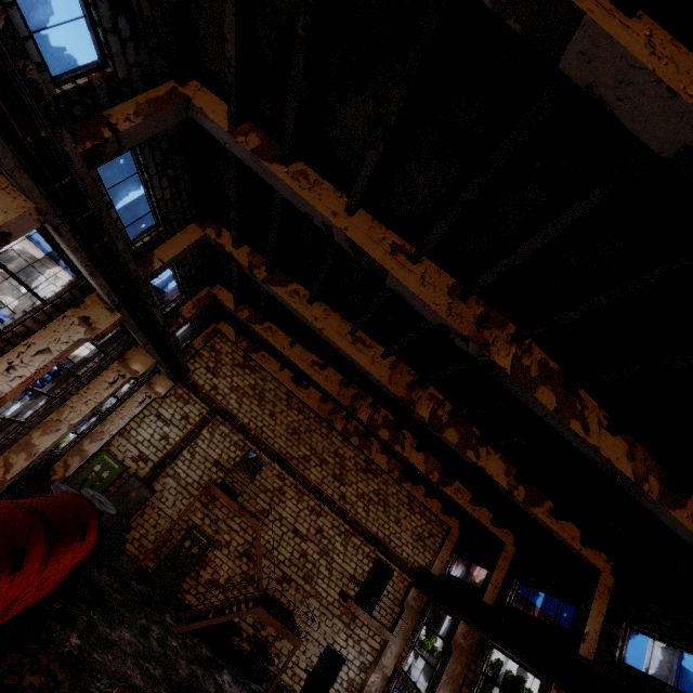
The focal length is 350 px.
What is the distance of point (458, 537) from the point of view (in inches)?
755

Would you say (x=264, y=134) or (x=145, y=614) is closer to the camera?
(x=264, y=134)

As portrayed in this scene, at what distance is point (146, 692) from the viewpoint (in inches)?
357

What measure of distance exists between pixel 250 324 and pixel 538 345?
11.5 meters

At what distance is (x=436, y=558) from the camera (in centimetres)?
1861

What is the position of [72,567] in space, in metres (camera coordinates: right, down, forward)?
(-7.56, 6.10, 9.55)

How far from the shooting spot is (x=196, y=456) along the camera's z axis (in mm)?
17266

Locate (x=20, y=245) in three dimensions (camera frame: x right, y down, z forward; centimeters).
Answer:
(-1998, -620, 2120)

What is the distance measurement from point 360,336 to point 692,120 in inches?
355

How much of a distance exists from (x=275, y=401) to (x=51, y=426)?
31.3ft

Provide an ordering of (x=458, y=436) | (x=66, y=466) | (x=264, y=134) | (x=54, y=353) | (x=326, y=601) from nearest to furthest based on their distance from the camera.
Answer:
(x=264, y=134), (x=54, y=353), (x=458, y=436), (x=66, y=466), (x=326, y=601)

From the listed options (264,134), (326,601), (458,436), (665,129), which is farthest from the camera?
(326,601)

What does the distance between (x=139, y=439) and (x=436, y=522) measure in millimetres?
16359

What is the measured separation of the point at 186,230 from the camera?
1104cm

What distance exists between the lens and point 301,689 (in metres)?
16.3

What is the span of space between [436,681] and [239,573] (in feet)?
30.2

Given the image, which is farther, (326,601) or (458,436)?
(326,601)

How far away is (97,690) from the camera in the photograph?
26.4 feet

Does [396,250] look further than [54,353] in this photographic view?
No

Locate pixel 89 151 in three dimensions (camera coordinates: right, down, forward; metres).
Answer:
(-4.62, -3.51, 6.22)

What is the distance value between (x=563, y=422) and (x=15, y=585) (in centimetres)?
1122

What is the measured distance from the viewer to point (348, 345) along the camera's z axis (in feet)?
37.2

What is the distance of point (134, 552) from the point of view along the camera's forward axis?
50.5 feet
